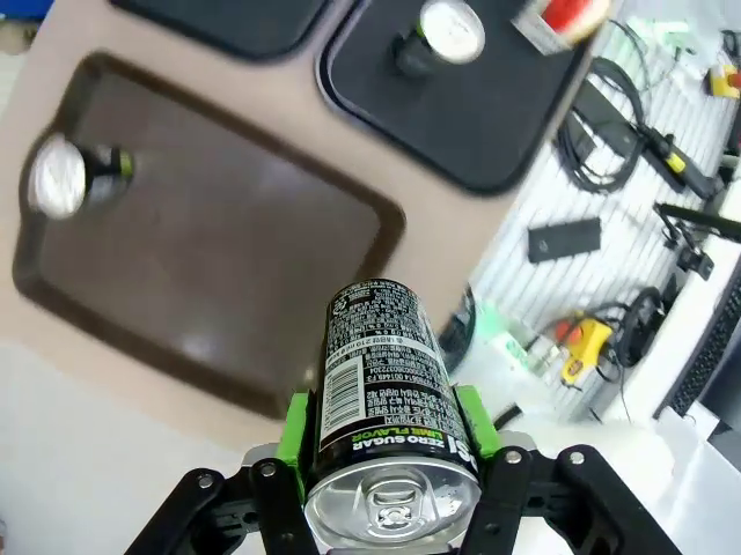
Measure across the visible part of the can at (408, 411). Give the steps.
Real span ≈ 4.2 cm
Endpoints: (317, 415), (460, 410)
Apparent span = sqrt((460 - 317)^2 + (415 - 410)^2) = 143 px
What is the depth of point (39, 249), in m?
0.38
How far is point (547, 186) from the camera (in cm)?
64.0
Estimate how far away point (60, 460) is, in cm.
46.8
